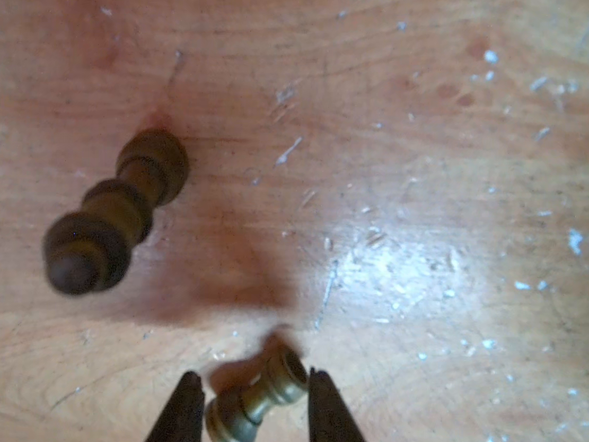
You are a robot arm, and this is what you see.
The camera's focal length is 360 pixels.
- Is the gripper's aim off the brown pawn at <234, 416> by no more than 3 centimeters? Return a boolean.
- true
